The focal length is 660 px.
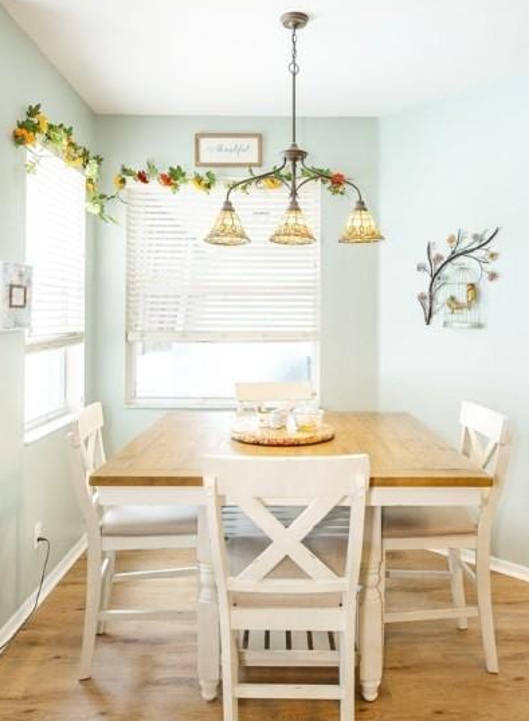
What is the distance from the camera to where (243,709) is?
2.17 metres

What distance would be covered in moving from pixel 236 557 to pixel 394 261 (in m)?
2.42

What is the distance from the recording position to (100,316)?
4145mm

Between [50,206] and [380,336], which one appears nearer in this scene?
[50,206]

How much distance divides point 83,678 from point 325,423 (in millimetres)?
1532

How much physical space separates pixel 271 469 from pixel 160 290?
2704 mm

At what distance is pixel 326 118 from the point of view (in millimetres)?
4137

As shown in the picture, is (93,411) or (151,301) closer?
(93,411)

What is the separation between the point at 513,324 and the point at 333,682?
6.90ft

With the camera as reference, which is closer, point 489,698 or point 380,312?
point 489,698

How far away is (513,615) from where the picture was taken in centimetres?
292

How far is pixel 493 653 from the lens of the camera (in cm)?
241

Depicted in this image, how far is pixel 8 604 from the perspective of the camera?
270 centimetres

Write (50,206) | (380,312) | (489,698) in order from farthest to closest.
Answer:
(380,312), (50,206), (489,698)

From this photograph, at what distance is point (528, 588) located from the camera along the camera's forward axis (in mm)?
3243

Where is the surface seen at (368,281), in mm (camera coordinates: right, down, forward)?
(651, -491, 4153)

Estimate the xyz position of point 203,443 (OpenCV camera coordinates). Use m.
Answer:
(-0.24, 0.33, 2.61)

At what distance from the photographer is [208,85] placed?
3604 millimetres

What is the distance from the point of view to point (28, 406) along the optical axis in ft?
10.7

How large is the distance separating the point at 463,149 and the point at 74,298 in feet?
7.70

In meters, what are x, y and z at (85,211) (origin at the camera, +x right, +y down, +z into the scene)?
(-1.05, -0.87, 3.92)

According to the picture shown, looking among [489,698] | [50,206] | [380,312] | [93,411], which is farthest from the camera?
[380,312]

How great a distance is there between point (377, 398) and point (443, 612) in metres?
1.90
